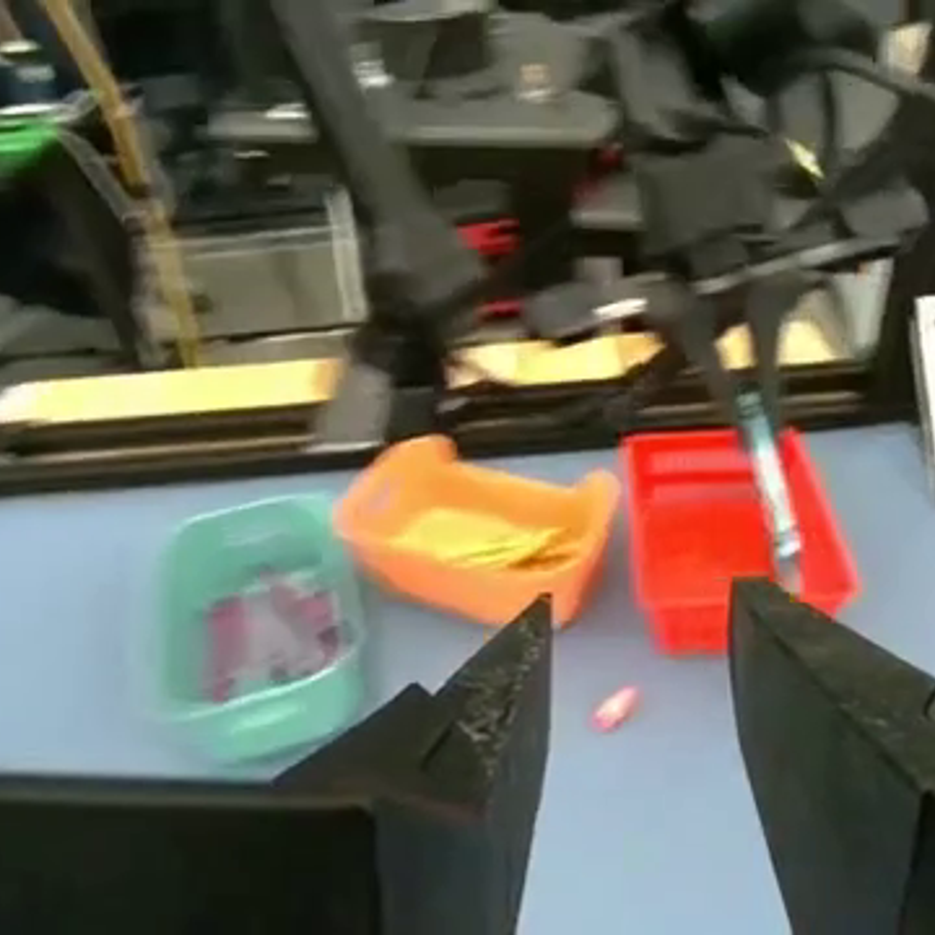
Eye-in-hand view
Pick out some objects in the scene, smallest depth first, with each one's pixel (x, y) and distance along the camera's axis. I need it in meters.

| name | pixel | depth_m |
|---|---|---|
| small pink object | [619, 705] | 0.443 |
| small pink object | [227, 622] | 0.510 |
| teal plastic basket | [214, 557] | 0.521 |
| yellow item | [450, 536] | 0.562 |
| orange plastic basket | [414, 476] | 0.565 |
| red plastic basket | [694, 502] | 0.568 |
| yellow item | [164, 255] | 2.252 |

